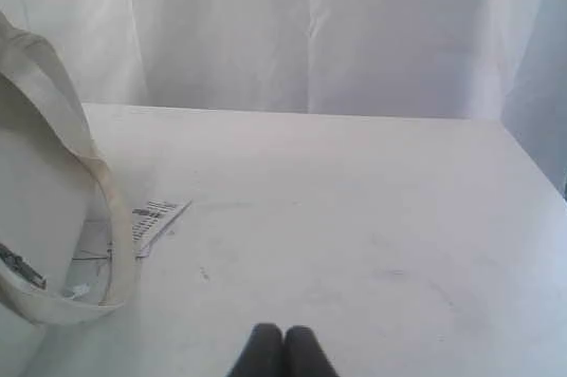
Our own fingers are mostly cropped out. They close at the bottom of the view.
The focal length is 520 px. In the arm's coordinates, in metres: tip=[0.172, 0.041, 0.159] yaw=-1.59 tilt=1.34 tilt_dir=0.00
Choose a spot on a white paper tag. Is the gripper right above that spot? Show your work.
White paper tag: pixel (154, 217)
Going straight down, the gripper lands: below the picture
Offset right in the picture: about -0.124 m
Offset up in the picture: about 0.329 m
Picture right, in the arm's axes = (cos(yaw), sin(yaw)) = (cos(-1.59), sin(-1.59)) = (-0.019, -1.000)
Picture up, in the arm's axes = (-sin(yaw), cos(yaw)) = (1.000, -0.019)
Move = offset right * picture right + offset up * picture up = -0.124 * (-0.019, -1.000) + 0.329 * (1.000, -0.019) = (0.331, 0.118) m
Target = tip + move = (0.172, 0.041) + (0.331, 0.118) = (0.503, 0.159) m
Distance to move = sqrt(0.331^2 + 0.118^2) = 0.351 m
Lined up (within 0.02 m)? 0.351 >= 0.02, so no
